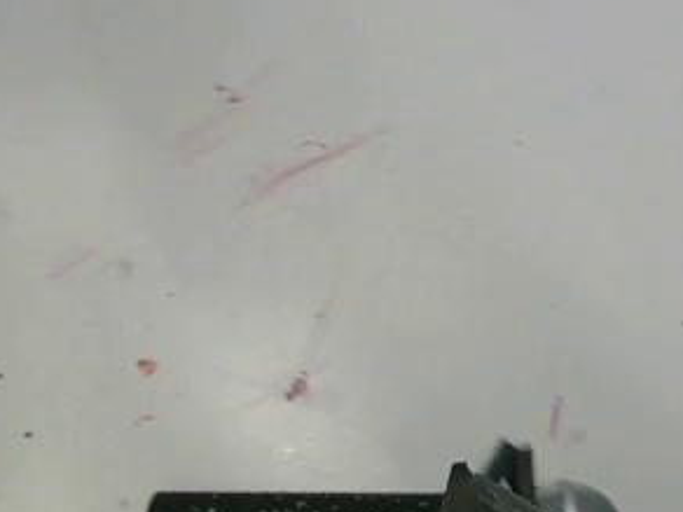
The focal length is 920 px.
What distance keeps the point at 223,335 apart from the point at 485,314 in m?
0.15

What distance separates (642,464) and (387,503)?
140 millimetres

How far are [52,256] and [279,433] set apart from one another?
200 mm

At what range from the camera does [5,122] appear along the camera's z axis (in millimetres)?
658

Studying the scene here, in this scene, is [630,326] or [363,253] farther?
[363,253]

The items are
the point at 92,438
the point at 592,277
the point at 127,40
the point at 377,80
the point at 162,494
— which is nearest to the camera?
the point at 162,494

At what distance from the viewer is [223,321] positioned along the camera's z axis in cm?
55.4

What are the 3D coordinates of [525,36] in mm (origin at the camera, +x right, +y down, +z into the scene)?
(121, -145, 662)

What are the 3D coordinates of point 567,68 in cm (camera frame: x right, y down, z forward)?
(14.4, -11.9, 64.3)

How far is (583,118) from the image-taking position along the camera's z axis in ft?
2.03

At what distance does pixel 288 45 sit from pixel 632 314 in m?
0.30

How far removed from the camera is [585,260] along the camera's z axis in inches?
22.10

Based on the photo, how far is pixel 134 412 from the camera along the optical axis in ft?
1.72

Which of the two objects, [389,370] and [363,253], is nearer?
[389,370]

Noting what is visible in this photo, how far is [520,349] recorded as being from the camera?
53.1 centimetres

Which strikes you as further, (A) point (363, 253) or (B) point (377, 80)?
(B) point (377, 80)

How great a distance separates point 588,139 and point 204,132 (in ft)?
0.81

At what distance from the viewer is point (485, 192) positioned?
0.59 metres

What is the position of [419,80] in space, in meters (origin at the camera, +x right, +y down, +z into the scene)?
(0.050, -0.115, 0.647)

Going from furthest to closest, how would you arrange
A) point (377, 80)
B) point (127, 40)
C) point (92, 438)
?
1. point (127, 40)
2. point (377, 80)
3. point (92, 438)

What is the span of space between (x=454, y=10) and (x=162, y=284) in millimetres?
286

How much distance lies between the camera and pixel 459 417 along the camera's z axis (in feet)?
1.67

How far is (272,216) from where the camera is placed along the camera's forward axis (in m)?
0.59
